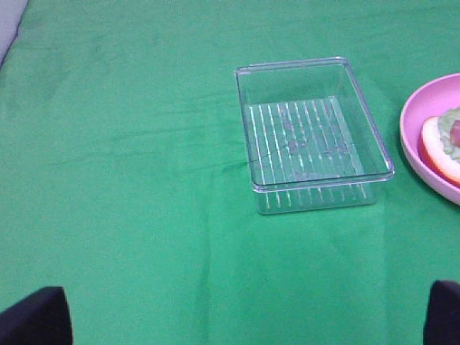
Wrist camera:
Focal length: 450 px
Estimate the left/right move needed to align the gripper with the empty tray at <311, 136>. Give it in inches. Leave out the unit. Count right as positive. +3.2
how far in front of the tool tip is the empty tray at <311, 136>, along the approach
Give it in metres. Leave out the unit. 0.403
